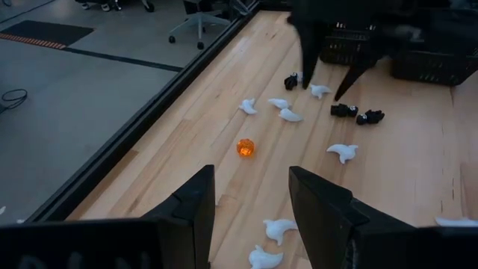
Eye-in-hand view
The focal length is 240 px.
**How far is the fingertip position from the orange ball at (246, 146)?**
About 19.4cm from the orange ball at (246, 146).

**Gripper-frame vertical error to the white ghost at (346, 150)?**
The gripper should go 5.7cm down.

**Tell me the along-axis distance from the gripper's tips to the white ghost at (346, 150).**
Around 16.7cm to go.

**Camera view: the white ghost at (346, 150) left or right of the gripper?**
right

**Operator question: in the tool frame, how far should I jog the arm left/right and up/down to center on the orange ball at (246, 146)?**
Move the gripper 0.3cm left and 6.0cm down.

